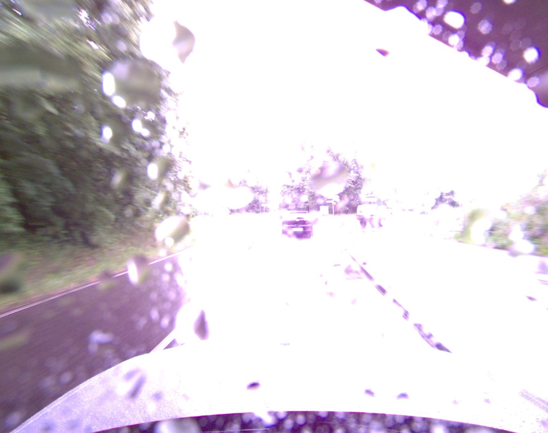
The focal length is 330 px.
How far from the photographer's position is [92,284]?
7906 millimetres

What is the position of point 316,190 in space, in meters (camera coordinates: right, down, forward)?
(5.19, -3.19, 40.04)

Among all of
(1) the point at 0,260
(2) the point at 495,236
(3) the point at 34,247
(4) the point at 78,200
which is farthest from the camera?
(4) the point at 78,200

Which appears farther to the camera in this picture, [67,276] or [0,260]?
[0,260]

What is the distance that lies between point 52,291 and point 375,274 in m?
6.77

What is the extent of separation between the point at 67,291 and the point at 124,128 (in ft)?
14.9

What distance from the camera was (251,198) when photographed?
6658 cm

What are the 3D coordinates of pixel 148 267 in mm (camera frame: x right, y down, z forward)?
(-3761, 1505, 10319)

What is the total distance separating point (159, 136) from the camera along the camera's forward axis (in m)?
10.3

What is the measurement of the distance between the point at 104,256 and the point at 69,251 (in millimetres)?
1101

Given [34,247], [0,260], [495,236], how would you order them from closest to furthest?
[0,260] → [34,247] → [495,236]

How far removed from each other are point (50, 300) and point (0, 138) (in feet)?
14.8

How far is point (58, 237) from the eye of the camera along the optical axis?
11.3 m

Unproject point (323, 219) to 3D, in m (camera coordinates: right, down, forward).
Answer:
(5.53, 0.32, 36.41)

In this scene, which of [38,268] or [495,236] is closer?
[38,268]

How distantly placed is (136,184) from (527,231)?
489 inches

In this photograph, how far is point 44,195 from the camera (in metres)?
9.43

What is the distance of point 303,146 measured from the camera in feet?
169

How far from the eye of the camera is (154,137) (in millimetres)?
10296

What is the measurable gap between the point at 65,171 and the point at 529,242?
15.0 m

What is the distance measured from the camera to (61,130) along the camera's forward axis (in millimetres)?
7748

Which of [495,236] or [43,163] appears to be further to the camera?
[495,236]

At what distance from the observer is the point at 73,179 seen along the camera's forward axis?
37.7 ft
